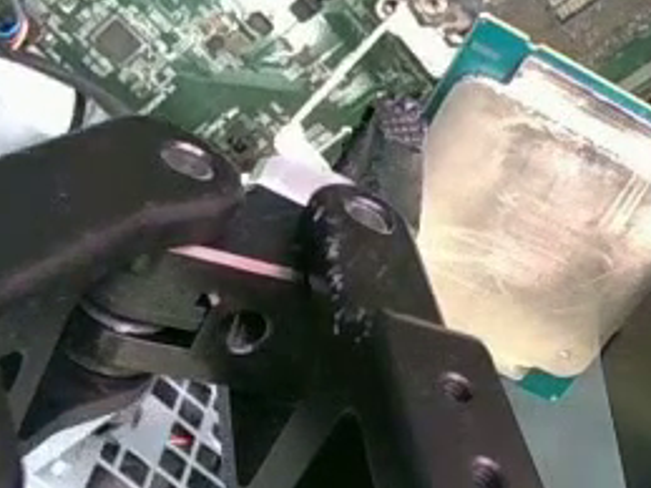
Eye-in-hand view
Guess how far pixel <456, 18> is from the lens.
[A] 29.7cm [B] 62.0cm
A
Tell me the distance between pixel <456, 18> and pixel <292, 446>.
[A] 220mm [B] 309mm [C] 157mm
A
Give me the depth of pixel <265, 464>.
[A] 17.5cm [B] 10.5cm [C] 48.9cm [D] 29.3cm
B
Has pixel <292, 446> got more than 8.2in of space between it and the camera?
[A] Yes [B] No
B
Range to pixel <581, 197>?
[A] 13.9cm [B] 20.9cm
A
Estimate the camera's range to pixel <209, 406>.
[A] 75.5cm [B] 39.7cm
B
